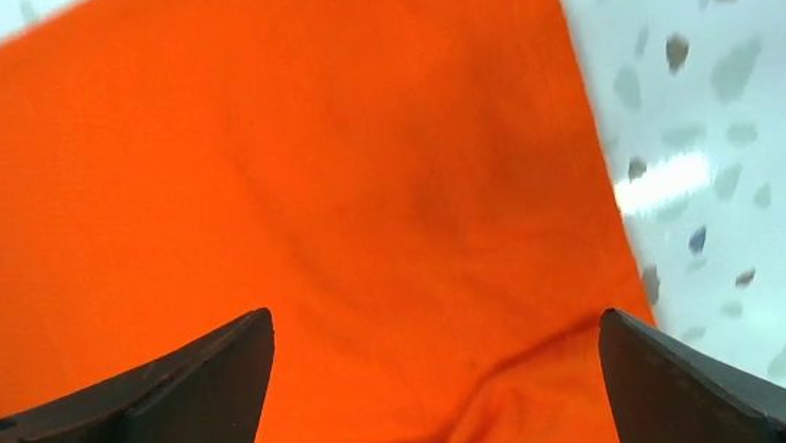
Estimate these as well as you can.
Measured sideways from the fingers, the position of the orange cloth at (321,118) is 2.0 inches to the left.
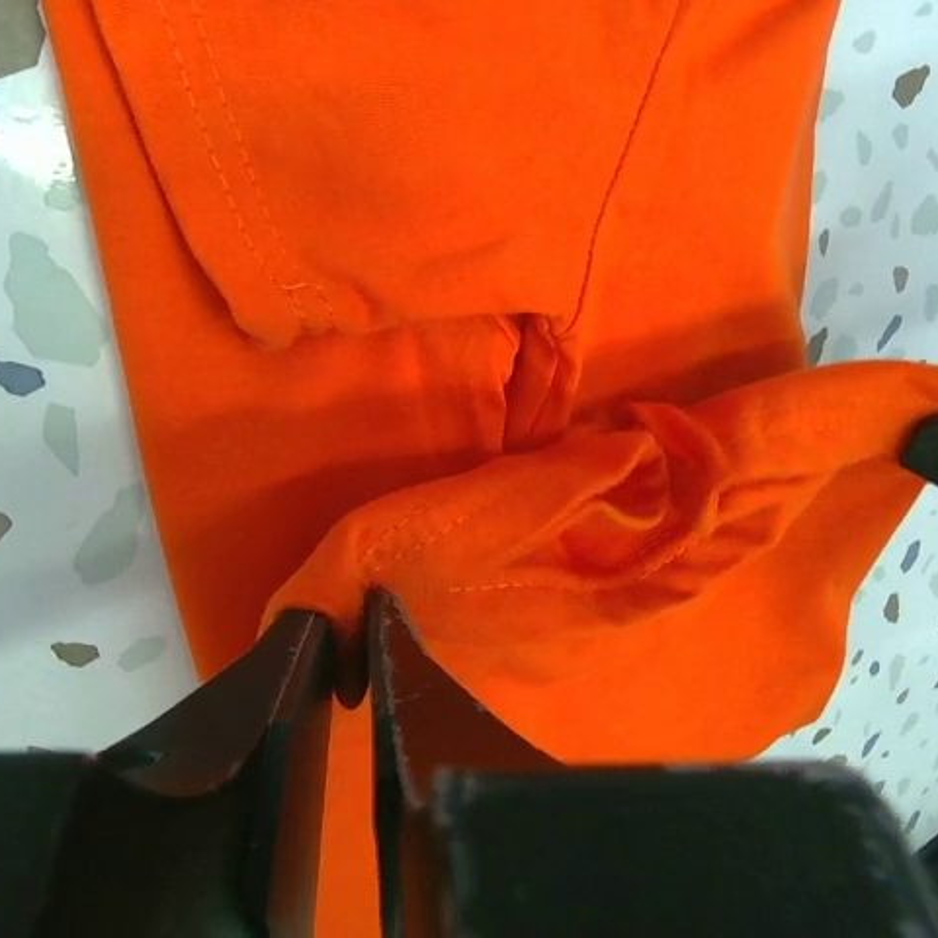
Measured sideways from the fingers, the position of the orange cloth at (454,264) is 0.9 inches to the right.
